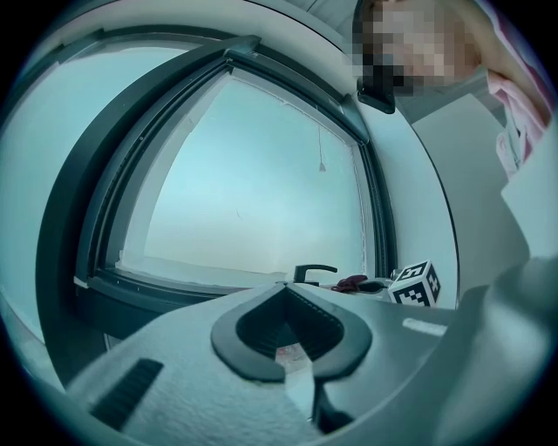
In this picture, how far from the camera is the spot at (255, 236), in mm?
298 mm.
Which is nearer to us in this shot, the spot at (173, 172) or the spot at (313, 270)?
the spot at (173, 172)
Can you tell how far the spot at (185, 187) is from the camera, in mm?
Looks like 243 mm.
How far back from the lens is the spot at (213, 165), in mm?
Looks like 282 mm.
